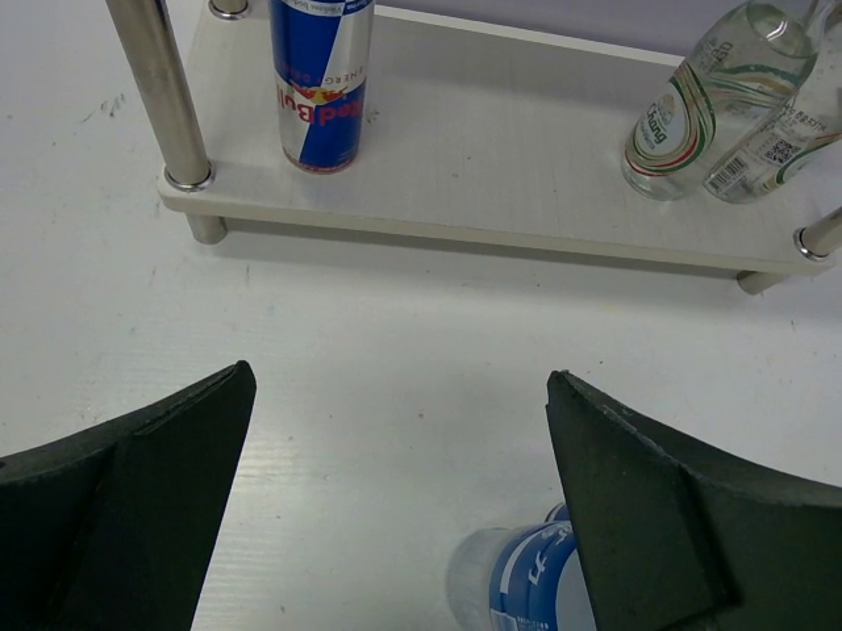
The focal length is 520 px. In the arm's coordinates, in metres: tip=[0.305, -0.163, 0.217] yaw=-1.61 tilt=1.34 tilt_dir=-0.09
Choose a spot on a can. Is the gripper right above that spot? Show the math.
Can: pixel (320, 38)
Spot straight below the gripper: (342, 482)
Error right in the image ≈ -0.040 m
Error up in the image ≈ 0.183 m
Image right, in the arm's axes = (cos(yaw), sin(yaw)) = (cos(-1.61), sin(-1.61)) = (-0.039, -0.999)
Image up, in the arm's axes = (-sin(yaw), cos(yaw)) = (0.999, -0.039)
Move = error right × image right + error up × image up = -0.040 × (-0.039, -0.999) + 0.183 × (0.999, -0.039) = (0.184, 0.033) m
Goal = tip + move = (0.305, -0.163) + (0.184, 0.033) = (0.489, -0.130) m
Distance to move = √(0.184² + 0.033²) = 0.187 m
Lined up (within 0.02 m)? 0.187 ≥ 0.02, so no
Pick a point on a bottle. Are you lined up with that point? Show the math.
Bottle: pixel (753, 59)
Spot straight below the gripper: (342, 482)
Error right in the image ≈ 0.197 m
Error up in the image ≈ 0.211 m
Image right, in the arm's axes = (cos(yaw), sin(yaw)) = (cos(-1.61), sin(-1.61)) = (-0.039, -0.999)
Image up, in the arm's axes = (-sin(yaw), cos(yaw)) = (0.999, -0.039)
Move = error right × image right + error up × image up = 0.197 × (-0.039, -0.999) + 0.211 × (0.999, -0.039) = (0.203, -0.205) m
Goal = tip + move = (0.305, -0.163) + (0.203, -0.205) = (0.508, -0.368) m
Distance to move = √(0.203² + (-0.205)²) = 0.289 m
Lined up (within 0.02 m)? 0.289 ≥ 0.02, so no
